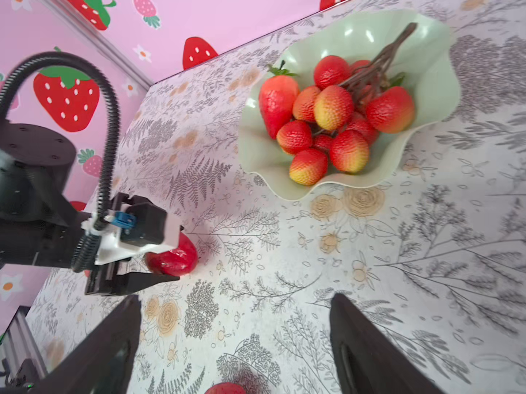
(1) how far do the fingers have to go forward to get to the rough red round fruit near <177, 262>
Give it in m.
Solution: approximately 0.157 m
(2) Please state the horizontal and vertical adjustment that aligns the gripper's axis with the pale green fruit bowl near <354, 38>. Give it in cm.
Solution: right 15.3 cm / up 8.5 cm
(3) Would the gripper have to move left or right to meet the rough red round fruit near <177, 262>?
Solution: left
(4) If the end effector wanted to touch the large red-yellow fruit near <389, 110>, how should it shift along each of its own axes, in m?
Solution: right 0.143 m / up 0.031 m / forward 0.160 m
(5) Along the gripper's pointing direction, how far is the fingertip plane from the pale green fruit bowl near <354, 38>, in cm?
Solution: approximately 27.8 cm
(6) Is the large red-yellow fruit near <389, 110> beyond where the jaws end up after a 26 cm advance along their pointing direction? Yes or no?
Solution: no
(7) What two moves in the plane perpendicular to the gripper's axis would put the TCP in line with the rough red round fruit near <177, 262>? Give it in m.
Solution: left 0.068 m / down 0.141 m
